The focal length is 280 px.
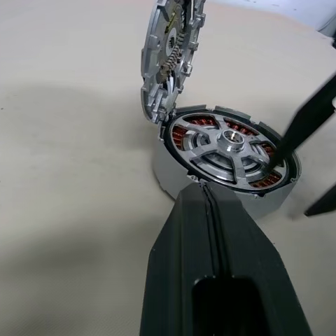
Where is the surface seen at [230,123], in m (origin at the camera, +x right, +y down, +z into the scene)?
(0.046, -0.033, 0.202)

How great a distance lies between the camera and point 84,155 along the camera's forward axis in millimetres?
184

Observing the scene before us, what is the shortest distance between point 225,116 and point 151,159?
0.06 metres

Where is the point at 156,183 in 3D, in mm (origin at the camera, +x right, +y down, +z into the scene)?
(-7, 10, 178)

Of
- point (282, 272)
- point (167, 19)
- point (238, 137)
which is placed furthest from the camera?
point (238, 137)

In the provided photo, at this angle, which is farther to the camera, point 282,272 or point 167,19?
point 167,19

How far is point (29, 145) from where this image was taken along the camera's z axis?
0.18 m

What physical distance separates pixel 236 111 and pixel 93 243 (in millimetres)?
142

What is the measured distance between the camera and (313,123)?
0.547ft

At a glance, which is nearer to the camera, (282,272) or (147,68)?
(282,272)

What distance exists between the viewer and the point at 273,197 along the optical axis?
0.516ft

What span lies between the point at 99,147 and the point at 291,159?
0.431 ft

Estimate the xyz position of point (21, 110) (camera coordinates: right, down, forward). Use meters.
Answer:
(-0.108, -0.043, 0.208)

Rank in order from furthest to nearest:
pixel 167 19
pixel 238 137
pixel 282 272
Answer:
pixel 238 137 → pixel 167 19 → pixel 282 272

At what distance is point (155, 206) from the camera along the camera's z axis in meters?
0.16

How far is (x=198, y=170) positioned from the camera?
0.15m

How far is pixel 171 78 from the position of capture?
17.0 cm

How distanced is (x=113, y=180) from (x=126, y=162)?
0.066 feet

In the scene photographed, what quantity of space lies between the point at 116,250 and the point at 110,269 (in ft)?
0.04

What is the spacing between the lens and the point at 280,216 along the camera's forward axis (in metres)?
0.17

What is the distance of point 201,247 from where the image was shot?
0.06 metres

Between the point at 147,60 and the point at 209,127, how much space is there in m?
0.08

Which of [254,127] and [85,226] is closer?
[85,226]
